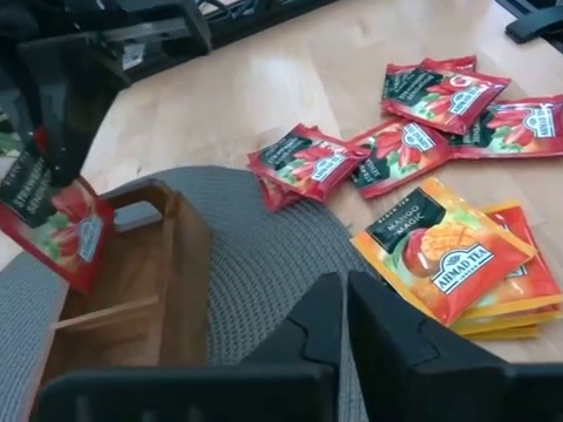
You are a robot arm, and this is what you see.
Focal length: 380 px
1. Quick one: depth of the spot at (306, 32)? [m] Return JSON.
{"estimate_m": 0.452}
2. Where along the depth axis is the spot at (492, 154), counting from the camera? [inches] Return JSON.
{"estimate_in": 9.7}
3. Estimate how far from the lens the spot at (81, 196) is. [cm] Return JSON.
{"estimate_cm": 23.7}
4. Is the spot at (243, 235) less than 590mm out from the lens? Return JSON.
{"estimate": true}
